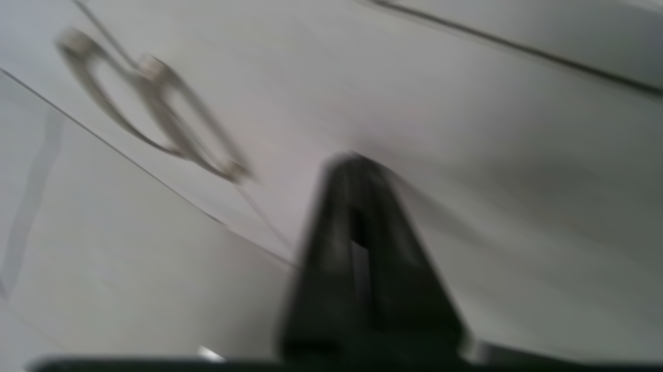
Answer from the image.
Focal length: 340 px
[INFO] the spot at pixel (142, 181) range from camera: 87.1 centimeters
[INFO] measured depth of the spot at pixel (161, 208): 87.2 centimeters
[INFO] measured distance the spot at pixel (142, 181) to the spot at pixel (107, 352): 42.8 centimeters
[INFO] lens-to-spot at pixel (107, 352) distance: 82.2 centimeters
